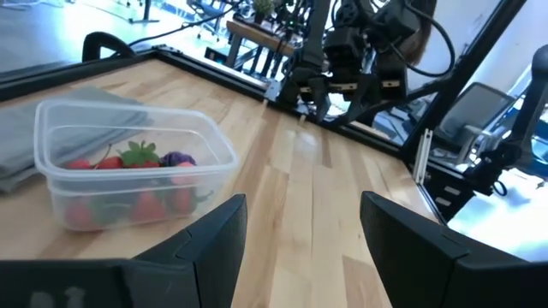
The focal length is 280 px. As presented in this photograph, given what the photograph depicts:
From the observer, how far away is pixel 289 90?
2.413ft

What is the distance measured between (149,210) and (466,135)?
9.300 feet

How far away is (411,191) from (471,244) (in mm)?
622

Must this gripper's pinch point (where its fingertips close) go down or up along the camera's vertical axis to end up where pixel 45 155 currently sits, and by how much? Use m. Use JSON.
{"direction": "up", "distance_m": 0.020}

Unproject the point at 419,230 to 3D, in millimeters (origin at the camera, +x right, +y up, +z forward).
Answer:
(37, -19, 71)

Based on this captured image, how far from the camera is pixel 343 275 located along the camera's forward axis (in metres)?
0.33

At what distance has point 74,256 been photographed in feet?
0.78

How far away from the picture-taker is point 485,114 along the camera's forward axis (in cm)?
256.7

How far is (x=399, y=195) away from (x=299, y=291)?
0.38 m

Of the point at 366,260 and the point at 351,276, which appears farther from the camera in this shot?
the point at 366,260

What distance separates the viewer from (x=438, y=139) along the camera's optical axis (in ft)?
7.95

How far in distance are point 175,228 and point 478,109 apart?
309.2 centimetres

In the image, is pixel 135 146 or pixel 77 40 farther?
pixel 77 40

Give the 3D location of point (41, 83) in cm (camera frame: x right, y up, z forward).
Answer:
(-35.7, 11.2, 41.6)

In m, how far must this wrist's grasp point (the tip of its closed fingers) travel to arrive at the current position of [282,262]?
0.23

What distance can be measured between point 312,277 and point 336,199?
0.599 ft

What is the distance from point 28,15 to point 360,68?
4144mm

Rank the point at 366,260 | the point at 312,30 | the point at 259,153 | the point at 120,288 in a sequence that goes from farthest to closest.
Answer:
the point at 312,30, the point at 259,153, the point at 366,260, the point at 120,288

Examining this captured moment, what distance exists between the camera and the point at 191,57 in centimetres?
78.7

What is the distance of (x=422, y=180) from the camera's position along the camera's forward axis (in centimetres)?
68.3

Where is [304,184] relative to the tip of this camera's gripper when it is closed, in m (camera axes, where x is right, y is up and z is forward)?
(0.037, -0.028, 0.366)

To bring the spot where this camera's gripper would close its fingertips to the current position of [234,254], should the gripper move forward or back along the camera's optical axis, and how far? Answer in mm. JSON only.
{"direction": "back", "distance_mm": 23}

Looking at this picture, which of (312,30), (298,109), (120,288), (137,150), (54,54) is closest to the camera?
(120,288)

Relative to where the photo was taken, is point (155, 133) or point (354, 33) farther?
point (354, 33)

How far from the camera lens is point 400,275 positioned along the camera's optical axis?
7.7 cm

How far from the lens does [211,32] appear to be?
3985mm

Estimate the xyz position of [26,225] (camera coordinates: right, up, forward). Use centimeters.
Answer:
(-22.1, -6.1, 24.3)
